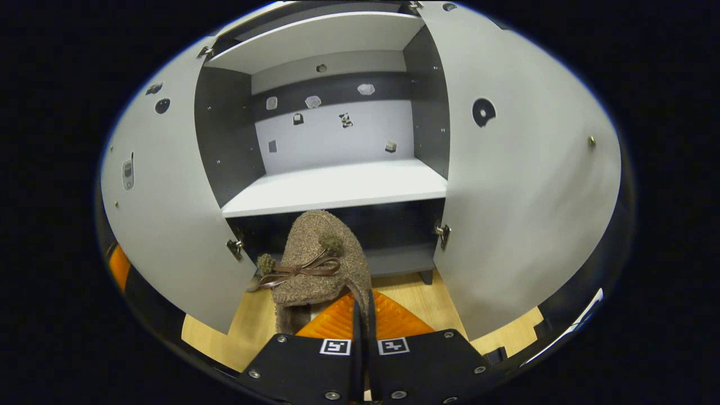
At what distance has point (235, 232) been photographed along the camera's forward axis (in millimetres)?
361

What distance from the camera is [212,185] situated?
11.72 inches

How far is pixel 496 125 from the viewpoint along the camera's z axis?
137 millimetres

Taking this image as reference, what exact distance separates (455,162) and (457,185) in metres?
0.04

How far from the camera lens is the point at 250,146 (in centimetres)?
45.4

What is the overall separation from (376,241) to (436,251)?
18.2 centimetres

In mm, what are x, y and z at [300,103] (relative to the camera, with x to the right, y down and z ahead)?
(-185, -358, 439)

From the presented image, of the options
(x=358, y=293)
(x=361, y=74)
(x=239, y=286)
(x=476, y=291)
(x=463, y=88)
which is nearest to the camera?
(x=358, y=293)

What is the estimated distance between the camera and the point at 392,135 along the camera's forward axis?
0.51m

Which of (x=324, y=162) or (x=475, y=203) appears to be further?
(x=324, y=162)

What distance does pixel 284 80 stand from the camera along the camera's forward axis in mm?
389

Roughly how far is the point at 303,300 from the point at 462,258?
267 mm

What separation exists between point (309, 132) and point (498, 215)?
0.53 meters

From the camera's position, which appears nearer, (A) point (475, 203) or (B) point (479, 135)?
(B) point (479, 135)

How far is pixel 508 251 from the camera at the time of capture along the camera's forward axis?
5.88 inches

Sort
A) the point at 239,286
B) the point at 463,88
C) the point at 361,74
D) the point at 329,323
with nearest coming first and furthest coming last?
1. the point at 329,323
2. the point at 463,88
3. the point at 239,286
4. the point at 361,74

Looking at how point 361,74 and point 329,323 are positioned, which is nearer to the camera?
point 329,323

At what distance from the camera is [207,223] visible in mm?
266

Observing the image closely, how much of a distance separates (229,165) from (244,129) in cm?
15.2

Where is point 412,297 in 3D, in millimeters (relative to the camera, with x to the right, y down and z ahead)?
(148, 296, 443)

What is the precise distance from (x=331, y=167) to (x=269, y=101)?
333mm

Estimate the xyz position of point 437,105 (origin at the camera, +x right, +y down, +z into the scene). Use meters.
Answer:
(0.155, -0.233, 0.286)

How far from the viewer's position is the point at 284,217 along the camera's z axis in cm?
62.3
